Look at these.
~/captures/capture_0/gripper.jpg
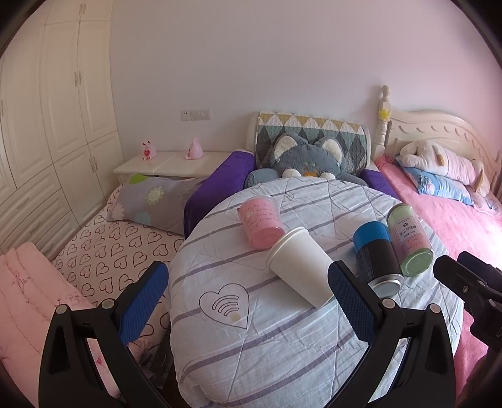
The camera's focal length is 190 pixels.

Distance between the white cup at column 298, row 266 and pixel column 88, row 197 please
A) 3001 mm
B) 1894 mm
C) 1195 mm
B) 1894 mm
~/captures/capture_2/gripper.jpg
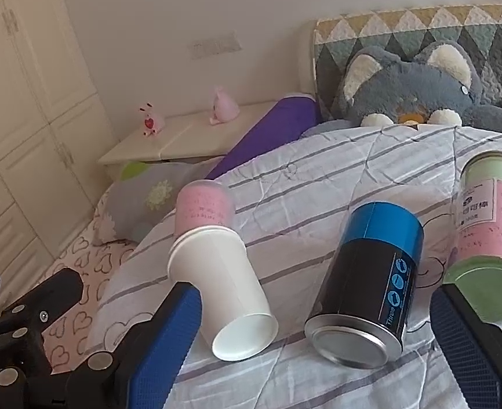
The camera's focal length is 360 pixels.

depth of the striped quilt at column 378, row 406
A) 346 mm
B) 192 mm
B) 192 mm
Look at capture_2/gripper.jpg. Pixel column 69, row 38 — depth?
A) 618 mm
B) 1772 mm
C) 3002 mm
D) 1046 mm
B) 1772 mm
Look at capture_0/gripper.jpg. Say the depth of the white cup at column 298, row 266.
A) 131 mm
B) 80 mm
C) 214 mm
C) 214 mm
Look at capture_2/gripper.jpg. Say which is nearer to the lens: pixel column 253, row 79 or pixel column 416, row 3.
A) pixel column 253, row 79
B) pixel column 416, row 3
B) pixel column 416, row 3
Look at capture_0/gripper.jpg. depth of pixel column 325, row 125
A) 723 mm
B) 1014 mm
B) 1014 mm
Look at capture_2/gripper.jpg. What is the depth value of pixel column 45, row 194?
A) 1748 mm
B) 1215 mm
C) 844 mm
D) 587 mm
A) 1748 mm
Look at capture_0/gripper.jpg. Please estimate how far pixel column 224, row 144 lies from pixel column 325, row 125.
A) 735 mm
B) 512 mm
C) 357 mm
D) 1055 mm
A) 735 mm
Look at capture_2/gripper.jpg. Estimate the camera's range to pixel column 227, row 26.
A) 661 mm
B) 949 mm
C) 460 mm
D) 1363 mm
D) 1363 mm
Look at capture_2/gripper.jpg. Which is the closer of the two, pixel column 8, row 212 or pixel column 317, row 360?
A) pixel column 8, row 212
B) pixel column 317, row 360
B) pixel column 317, row 360
